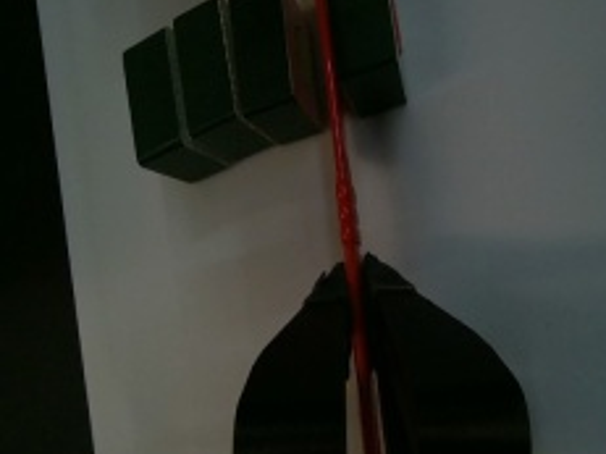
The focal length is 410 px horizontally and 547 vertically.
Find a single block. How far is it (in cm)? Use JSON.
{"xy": [365, 24], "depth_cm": 13.7}
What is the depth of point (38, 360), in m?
0.213
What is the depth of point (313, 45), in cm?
17.5
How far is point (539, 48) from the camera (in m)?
0.154
